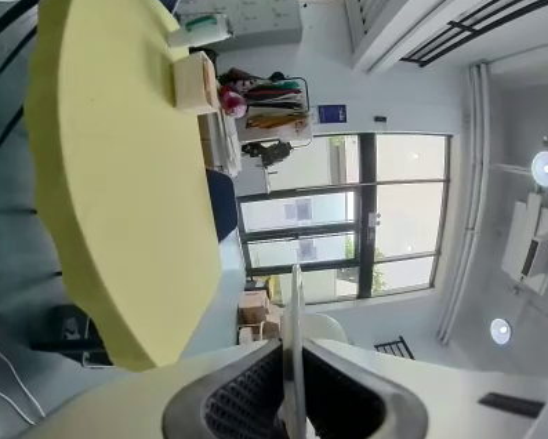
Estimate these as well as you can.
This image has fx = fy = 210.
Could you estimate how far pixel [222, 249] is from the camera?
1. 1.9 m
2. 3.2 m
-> 2
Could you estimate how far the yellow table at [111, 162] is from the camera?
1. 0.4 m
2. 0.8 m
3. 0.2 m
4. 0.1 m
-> 1
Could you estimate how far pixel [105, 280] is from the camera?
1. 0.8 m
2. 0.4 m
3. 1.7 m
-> 2
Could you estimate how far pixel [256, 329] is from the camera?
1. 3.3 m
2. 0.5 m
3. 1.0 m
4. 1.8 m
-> 1
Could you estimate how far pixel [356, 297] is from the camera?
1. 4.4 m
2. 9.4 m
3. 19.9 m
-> 1
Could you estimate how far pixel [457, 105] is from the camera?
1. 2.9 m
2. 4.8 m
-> 1
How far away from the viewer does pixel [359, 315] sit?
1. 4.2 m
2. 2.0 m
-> 1
